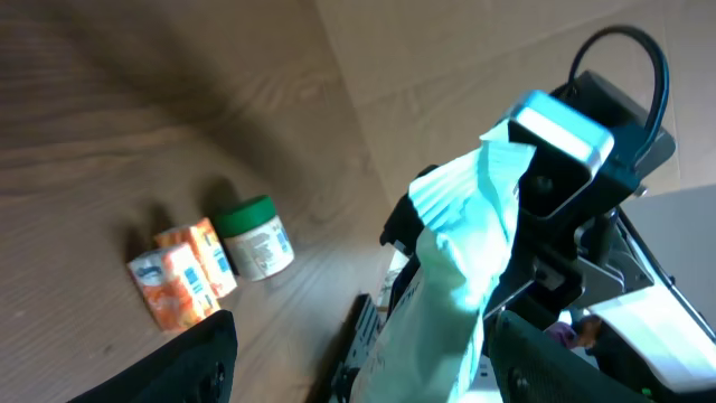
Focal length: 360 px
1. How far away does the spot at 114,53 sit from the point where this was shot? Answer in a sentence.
The camera is 0.350 meters from the spot at 114,53.
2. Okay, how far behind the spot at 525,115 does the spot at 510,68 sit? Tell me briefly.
Something like 0.664 meters.
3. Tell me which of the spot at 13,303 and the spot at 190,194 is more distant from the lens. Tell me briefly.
Farther: the spot at 190,194
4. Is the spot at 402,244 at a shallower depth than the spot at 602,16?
Yes
